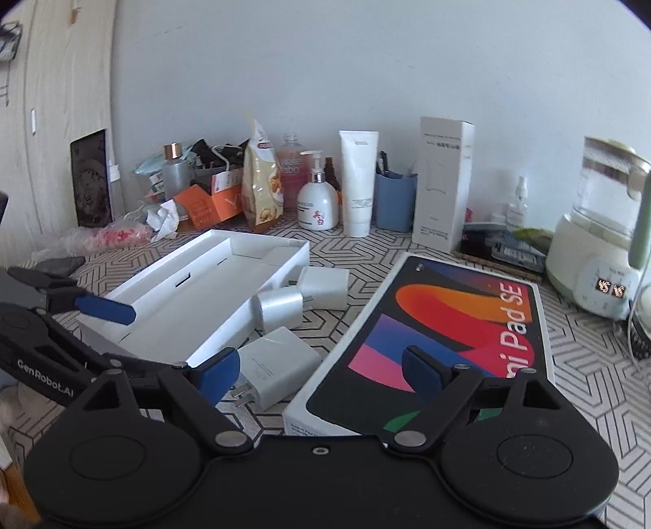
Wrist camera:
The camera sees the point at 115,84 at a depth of 79.1 centimetres.
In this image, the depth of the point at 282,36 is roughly 51.2 centimetres.
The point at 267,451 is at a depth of 5.3 centimetres.
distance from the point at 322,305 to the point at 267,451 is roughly 27.6 centimetres
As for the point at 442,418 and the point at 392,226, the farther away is the point at 392,226.
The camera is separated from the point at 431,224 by 46.3 centimetres.
